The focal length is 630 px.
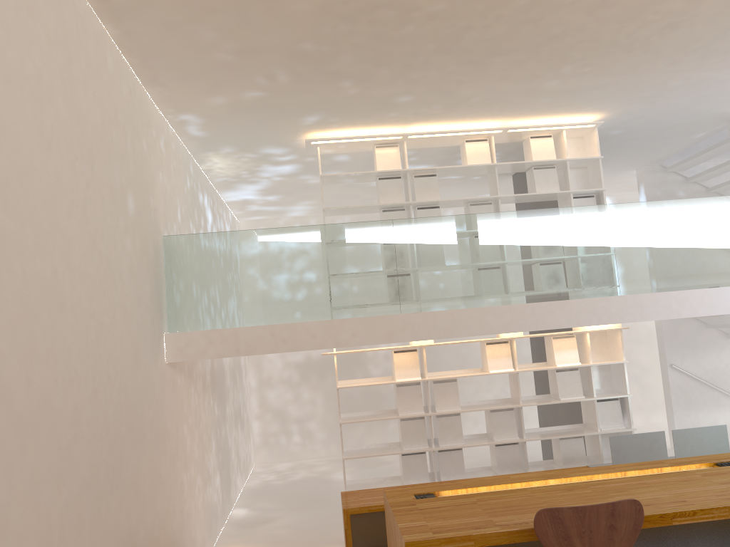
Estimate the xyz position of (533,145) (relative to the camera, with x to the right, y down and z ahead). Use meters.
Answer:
(1.73, -1.31, 6.48)

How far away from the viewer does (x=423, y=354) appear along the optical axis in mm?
6150

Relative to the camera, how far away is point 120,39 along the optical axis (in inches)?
159

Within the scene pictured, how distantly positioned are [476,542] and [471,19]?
3357 mm

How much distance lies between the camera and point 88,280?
327cm

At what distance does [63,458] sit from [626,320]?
162 inches

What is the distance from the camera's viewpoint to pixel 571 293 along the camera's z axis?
16.9 ft

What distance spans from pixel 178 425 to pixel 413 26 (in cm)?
349

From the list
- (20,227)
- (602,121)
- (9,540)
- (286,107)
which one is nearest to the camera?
(9,540)

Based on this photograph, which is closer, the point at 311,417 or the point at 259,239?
the point at 259,239

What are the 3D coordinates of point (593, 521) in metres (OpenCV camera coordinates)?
(0.78, 0.85, 2.15)

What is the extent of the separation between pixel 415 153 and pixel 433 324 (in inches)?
112

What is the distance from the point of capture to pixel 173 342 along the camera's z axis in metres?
4.78

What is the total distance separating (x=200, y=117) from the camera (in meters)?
5.46

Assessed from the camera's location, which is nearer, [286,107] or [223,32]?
[223,32]

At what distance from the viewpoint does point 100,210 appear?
356 centimetres

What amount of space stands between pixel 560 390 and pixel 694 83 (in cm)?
309

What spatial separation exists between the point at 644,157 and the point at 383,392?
16.9ft

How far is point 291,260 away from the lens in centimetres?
502

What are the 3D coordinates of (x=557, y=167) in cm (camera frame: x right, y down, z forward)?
(202, -111, 665)

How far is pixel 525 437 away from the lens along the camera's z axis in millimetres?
6136

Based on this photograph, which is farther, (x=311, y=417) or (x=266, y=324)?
(x=311, y=417)

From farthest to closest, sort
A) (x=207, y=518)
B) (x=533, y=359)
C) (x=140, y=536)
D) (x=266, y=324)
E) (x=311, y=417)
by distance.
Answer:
(x=311, y=417) > (x=533, y=359) > (x=207, y=518) > (x=266, y=324) > (x=140, y=536)
